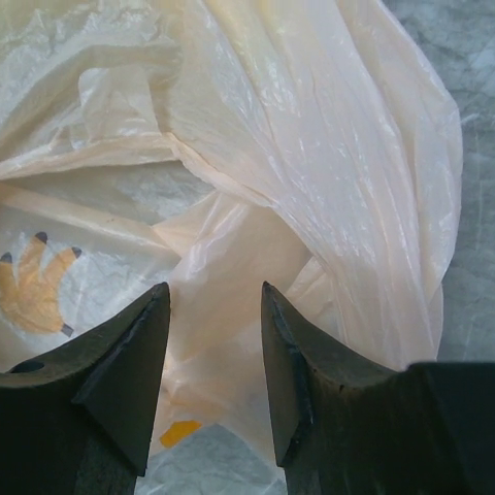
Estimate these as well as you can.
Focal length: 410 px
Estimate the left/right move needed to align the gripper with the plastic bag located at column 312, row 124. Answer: 3.7 centimetres right
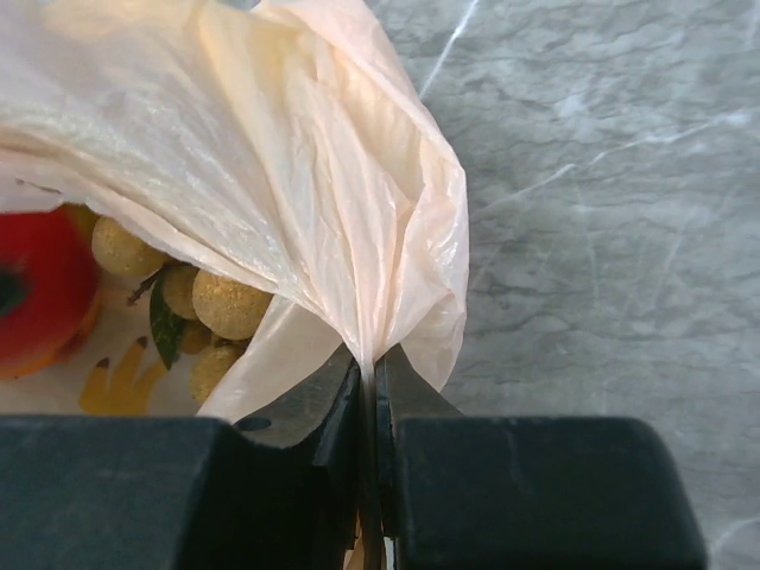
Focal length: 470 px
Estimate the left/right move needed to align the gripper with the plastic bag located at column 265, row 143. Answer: 4.0 centimetres left
